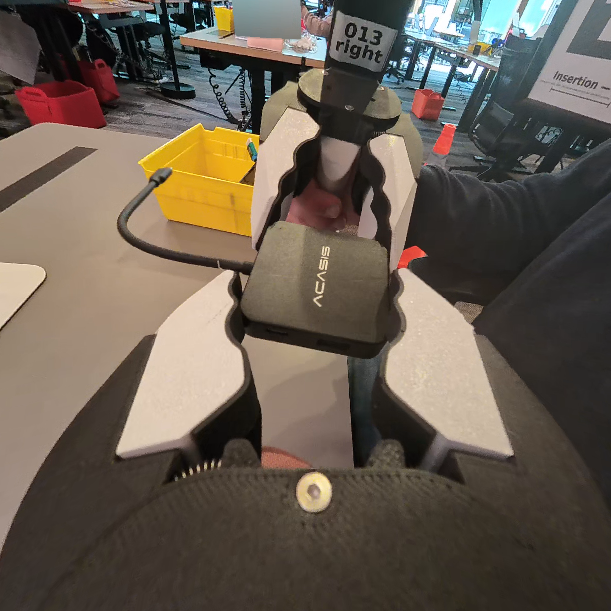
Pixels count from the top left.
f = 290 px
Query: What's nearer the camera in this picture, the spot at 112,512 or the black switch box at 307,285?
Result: the spot at 112,512
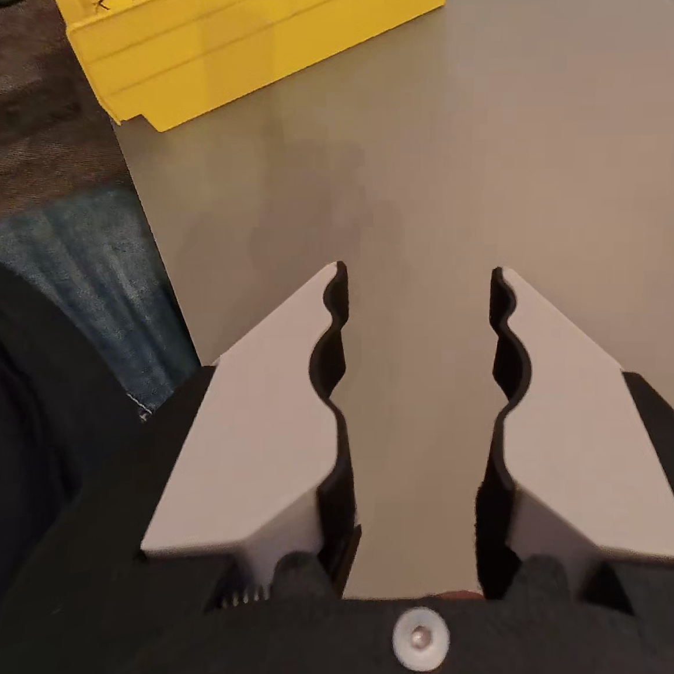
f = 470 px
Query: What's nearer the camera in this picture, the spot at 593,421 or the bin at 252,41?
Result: the spot at 593,421
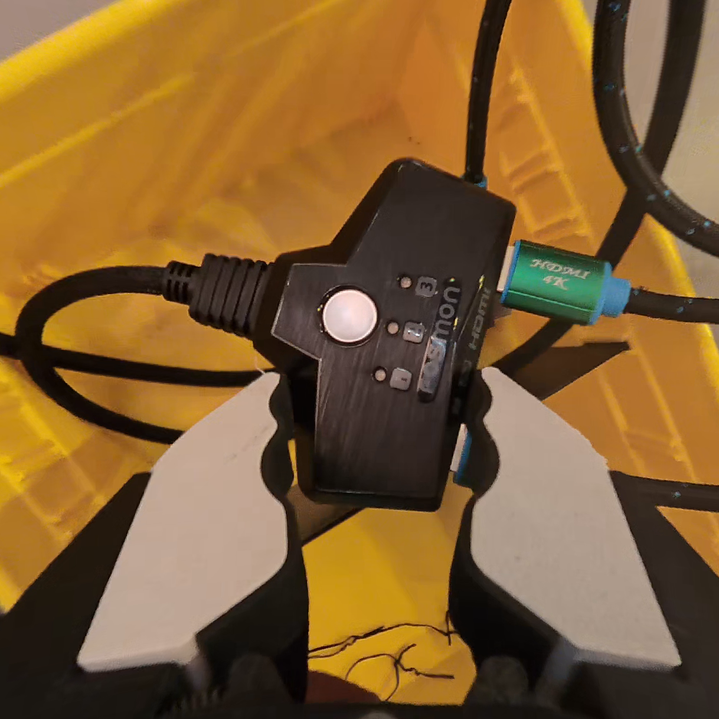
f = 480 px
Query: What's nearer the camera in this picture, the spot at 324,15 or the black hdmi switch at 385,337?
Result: the black hdmi switch at 385,337
